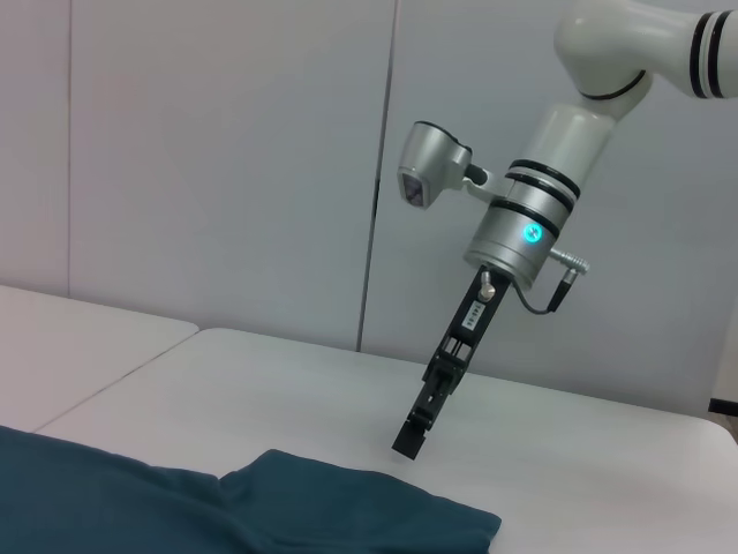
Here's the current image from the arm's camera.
Can you estimate how far the point at (366,394) is from the point at (631,184)?
1. 35.0cm 2. 20.2cm
1

How far do you reckon the point at (572,24) is from the point at (271,193)?
1. 15.7cm 2. 42.1cm 3. 25.7cm
2

How far is the point at (631,184) from me, looking through this camera?
1. 122.0cm 2. 73.3cm
2

Calculate the distance from the point at (110,360) to the point at (555,343).
1. 47.9cm 2. 84.9cm
1

